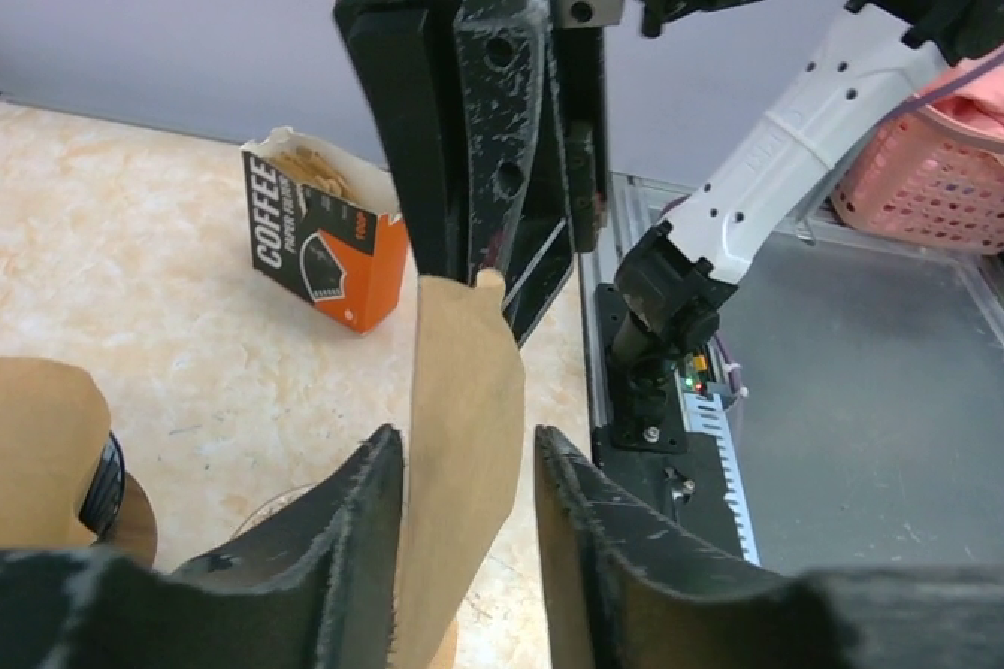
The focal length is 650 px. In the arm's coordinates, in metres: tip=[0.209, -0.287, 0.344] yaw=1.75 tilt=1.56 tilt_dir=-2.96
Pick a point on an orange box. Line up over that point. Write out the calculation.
Orange box: pixel (323, 215)
Where the gripper would land: (467, 442)
Offset right in the picture ~ -0.096 m
Offset up in the picture ~ 0.341 m
Picture right, in the arm's axes = (cos(yaw), sin(yaw)) = (cos(1.75), sin(1.75)) = (-0.178, 0.984)
Picture up, in the arm's axes = (-sin(yaw), cos(yaw)) = (-0.984, -0.178)
Move = offset right * picture right + offset up * picture up = -0.096 * (-0.178, 0.984) + 0.341 * (-0.984, -0.178) = (-0.318, -0.155) m
Target = tip + move = (0.209, -0.287) + (-0.318, -0.155) = (-0.109, -0.442) m
Length of the move = sqrt((-0.318)**2 + (-0.155)**2) = 0.354 m
Lined up before the move (within 0.02 m)? 0.354 >= 0.02, so no
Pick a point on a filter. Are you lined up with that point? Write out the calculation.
Filter: pixel (323, 272)
Where the gripper would land: (467, 442)
Offset right in the picture ~ -0.099 m
Offset up in the picture ~ 0.338 m
Picture right, in the arm's axes = (cos(yaw), sin(yaw)) = (cos(1.75), sin(1.75)) = (-0.178, 0.984)
Picture up, in the arm's axes = (-sin(yaw), cos(yaw)) = (-0.984, -0.178)
Move = offset right * picture right + offset up * picture up = -0.099 * (-0.178, 0.984) + 0.338 * (-0.984, -0.178) = (-0.315, -0.158) m
Target = tip + move = (0.209, -0.287) + (-0.315, -0.158) = (-0.106, -0.445) m
Length of the move = sqrt((-0.315)**2 + (-0.158)**2) = 0.352 m
Lined up (within 0.02 m)? 0.352 >= 0.02, so no
